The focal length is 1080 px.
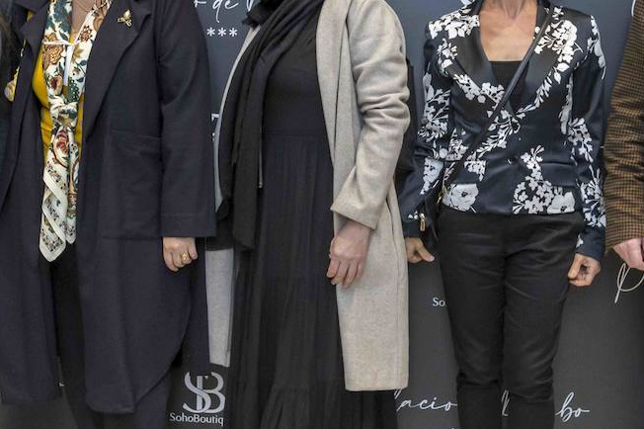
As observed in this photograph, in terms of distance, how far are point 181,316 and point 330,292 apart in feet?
1.32

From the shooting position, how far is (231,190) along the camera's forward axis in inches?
107

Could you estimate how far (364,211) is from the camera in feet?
8.32

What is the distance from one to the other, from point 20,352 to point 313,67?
1034 mm

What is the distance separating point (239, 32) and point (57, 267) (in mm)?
837

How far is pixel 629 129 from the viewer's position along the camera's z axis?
2.69m

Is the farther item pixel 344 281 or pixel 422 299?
pixel 422 299

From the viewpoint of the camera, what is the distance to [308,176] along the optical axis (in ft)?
8.66

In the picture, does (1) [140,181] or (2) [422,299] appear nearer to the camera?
(1) [140,181]

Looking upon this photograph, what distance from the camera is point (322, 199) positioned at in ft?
8.65

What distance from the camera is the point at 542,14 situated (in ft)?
8.81

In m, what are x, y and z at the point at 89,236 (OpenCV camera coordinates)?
(-0.57, 0.05, 2.63)

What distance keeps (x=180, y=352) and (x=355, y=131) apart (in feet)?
2.47

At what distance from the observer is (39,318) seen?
2721 mm

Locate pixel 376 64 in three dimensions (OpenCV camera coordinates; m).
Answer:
(0.13, -0.36, 2.56)

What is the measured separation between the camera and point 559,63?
2605 millimetres

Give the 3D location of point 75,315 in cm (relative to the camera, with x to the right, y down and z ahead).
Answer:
(-63, 26, 275)

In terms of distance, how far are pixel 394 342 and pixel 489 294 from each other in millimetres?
268

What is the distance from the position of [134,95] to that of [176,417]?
1085mm

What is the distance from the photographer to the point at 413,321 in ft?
10.2
